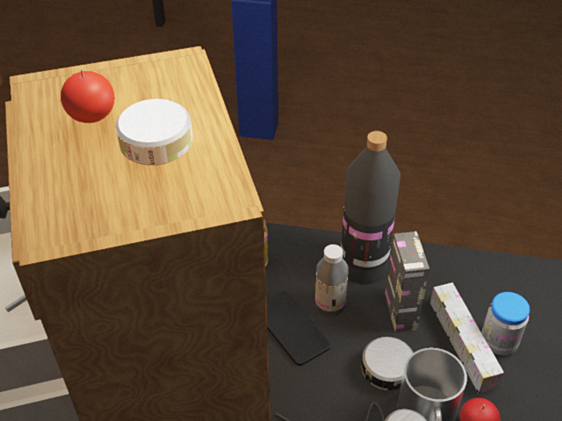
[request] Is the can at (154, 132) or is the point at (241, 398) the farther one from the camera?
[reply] The point at (241, 398)
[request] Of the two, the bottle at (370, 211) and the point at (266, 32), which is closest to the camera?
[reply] The bottle at (370, 211)
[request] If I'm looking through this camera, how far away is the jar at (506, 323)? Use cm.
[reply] About 123 cm
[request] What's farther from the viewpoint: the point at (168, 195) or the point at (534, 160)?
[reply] The point at (534, 160)
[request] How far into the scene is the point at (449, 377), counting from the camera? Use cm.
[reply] About 120 cm
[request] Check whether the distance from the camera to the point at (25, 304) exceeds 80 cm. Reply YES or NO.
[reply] YES
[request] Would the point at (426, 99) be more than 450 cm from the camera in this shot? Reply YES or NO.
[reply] NO
